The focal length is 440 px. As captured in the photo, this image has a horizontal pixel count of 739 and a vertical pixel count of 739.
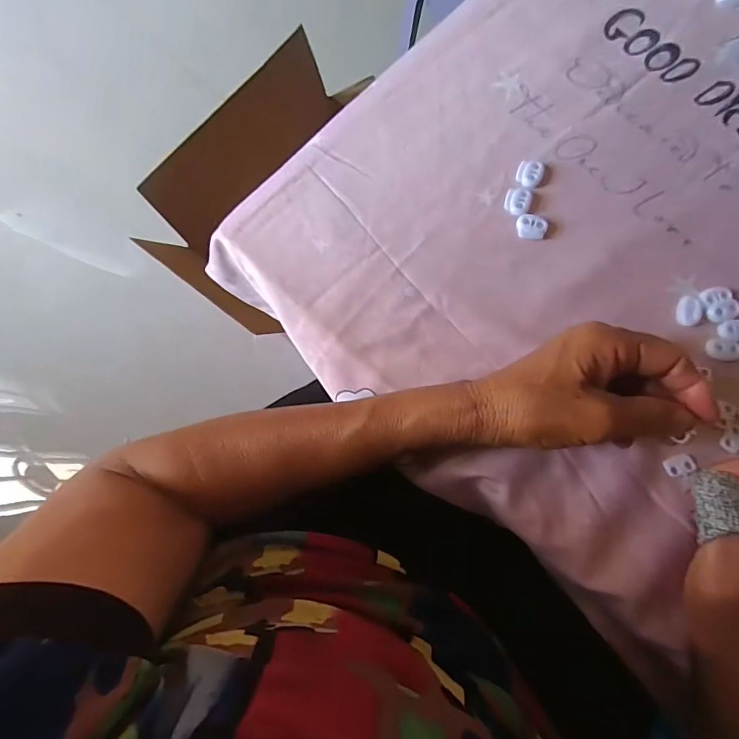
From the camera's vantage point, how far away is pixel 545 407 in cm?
23.1

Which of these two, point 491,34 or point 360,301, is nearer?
point 360,301

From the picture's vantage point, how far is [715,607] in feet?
0.713

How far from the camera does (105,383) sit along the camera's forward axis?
2122mm

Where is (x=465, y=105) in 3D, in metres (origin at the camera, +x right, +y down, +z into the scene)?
(0.078, -0.215, 0.357)

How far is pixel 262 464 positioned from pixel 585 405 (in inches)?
7.09

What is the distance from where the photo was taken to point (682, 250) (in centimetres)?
32.3

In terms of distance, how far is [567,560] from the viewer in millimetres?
283

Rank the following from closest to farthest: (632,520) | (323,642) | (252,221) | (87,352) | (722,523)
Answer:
(323,642), (722,523), (632,520), (252,221), (87,352)

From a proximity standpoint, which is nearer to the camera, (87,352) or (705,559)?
(705,559)

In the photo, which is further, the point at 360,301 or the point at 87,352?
the point at 87,352

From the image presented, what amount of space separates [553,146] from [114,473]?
383 millimetres

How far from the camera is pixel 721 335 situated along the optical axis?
0.994ft

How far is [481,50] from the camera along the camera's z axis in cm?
36.4

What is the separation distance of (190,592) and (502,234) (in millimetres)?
309

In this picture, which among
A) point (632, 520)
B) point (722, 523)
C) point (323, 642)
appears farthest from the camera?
point (632, 520)

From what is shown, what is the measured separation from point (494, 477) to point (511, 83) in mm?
315

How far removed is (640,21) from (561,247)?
220mm

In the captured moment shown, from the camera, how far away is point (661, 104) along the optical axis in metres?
0.346

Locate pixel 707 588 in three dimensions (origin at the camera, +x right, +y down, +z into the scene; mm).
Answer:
(170, 110, 220)

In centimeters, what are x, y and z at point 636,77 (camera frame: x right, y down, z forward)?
(21.5, -23.5, 35.2)

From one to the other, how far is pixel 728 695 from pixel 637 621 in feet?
0.161

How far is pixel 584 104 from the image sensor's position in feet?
1.144
